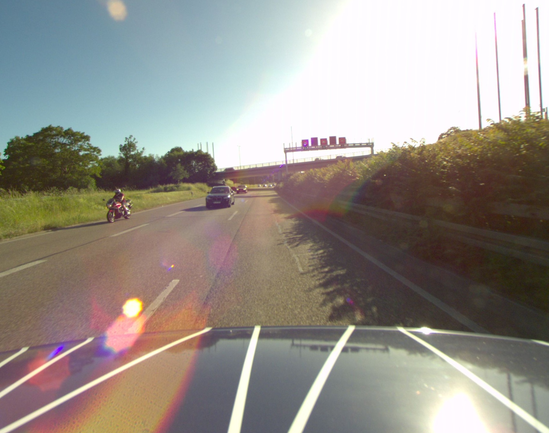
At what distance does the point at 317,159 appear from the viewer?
7740 centimetres

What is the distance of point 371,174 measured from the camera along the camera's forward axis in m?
9.69

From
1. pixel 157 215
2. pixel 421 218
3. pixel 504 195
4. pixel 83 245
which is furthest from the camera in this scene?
pixel 157 215

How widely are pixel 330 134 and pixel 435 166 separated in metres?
49.6

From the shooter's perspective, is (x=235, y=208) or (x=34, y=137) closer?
(x=235, y=208)

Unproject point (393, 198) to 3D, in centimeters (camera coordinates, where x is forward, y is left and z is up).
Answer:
(696, -288, 46)

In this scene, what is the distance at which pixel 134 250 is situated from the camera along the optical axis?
7.54 meters

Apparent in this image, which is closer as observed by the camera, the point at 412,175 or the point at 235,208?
the point at 412,175

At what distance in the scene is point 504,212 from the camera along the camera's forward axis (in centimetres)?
428

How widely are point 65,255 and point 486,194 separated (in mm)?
9448

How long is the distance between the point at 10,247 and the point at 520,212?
12847 mm

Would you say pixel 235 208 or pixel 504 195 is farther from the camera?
pixel 235 208

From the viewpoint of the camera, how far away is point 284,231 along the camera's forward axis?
1004 centimetres

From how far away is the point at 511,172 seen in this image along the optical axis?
456cm

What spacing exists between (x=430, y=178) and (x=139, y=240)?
842cm

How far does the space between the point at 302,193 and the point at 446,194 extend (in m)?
17.8

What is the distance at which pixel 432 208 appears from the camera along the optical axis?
19.5 ft

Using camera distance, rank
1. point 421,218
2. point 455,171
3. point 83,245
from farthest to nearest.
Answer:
point 83,245 > point 421,218 > point 455,171

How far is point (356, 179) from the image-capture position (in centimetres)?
1084

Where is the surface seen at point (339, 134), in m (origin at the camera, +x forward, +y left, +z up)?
(52.92, -12.47, 15.94)

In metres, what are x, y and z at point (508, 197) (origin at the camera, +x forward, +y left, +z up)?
(4.42, -3.53, 0.31)

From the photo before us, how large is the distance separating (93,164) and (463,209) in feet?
255

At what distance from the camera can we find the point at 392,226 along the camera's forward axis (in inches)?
278
